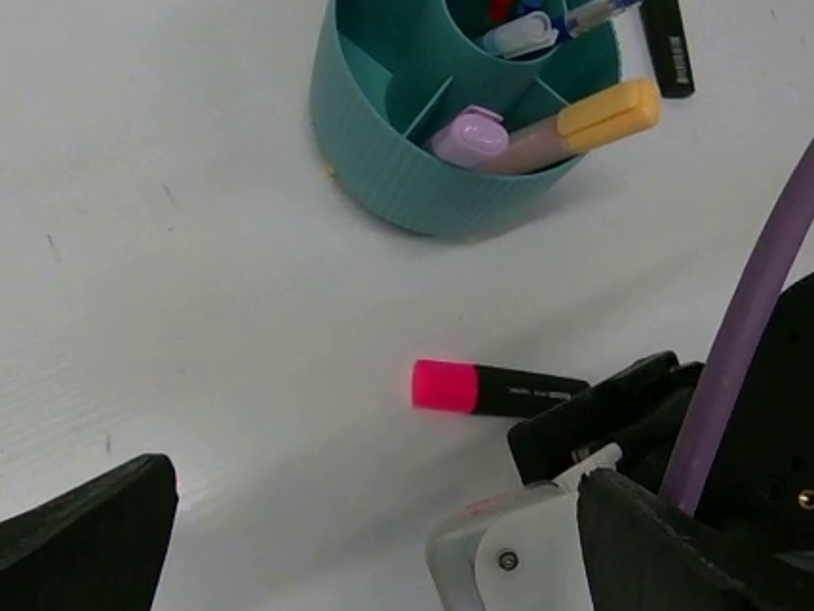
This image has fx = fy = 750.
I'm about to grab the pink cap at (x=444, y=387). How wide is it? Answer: 1.4in.
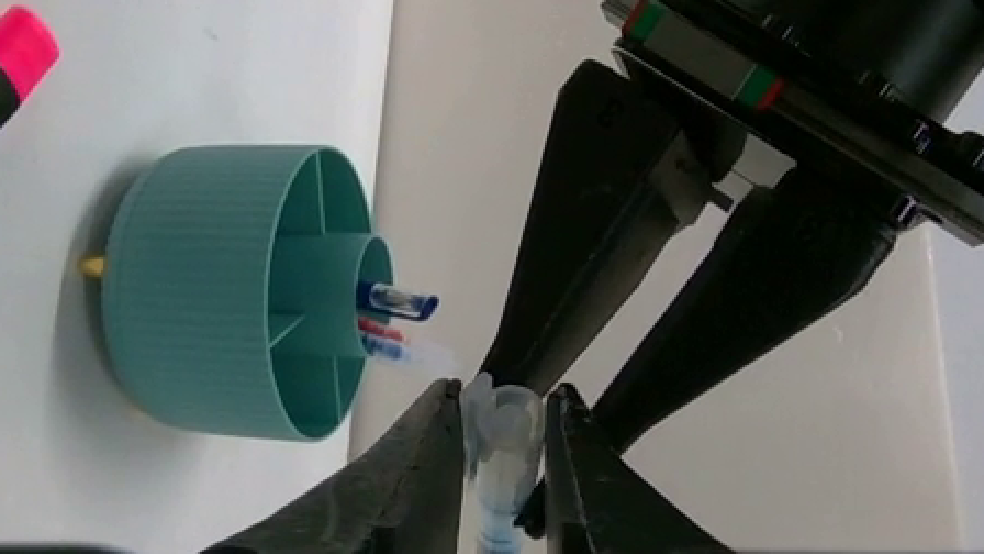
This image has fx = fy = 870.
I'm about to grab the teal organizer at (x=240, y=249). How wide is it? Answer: 4.3in.
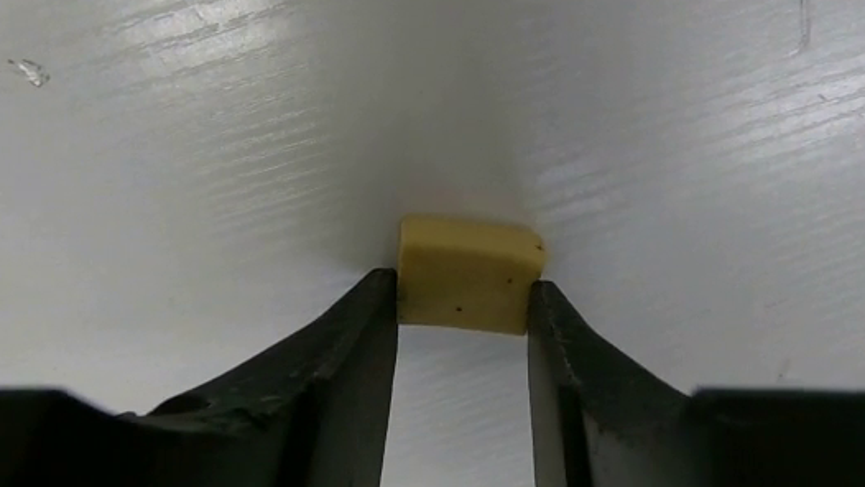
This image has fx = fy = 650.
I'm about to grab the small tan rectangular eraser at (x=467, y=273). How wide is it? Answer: 1.2in.
